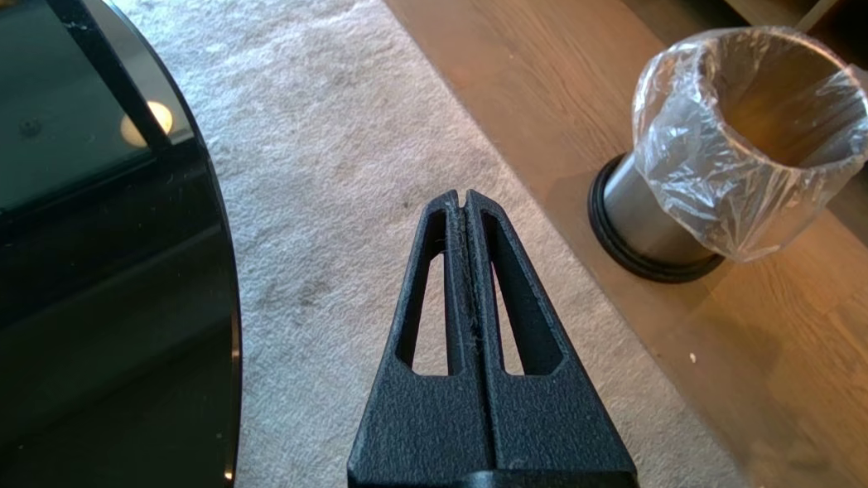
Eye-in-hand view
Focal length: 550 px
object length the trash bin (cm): 35.8
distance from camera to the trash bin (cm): 54.7
